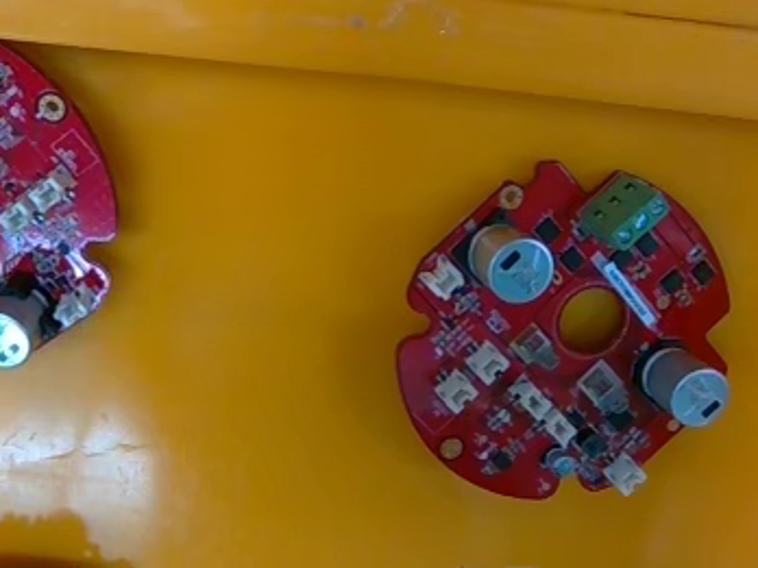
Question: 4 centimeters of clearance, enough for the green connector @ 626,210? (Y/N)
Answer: Y

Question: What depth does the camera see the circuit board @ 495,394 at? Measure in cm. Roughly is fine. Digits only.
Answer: 22

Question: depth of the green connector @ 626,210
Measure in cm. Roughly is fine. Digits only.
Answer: 21

